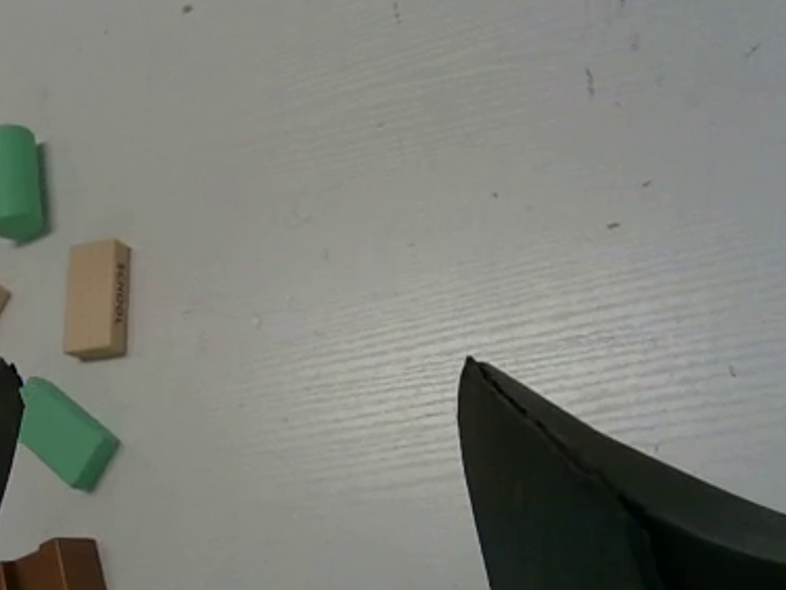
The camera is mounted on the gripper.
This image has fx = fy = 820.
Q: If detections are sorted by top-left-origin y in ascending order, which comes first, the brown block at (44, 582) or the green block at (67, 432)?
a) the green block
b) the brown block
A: a) the green block
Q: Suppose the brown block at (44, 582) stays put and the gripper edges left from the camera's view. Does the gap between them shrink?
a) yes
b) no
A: a) yes
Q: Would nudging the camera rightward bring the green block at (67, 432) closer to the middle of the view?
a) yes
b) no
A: b) no
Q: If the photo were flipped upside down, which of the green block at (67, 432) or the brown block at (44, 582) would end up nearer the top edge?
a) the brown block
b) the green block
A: a) the brown block
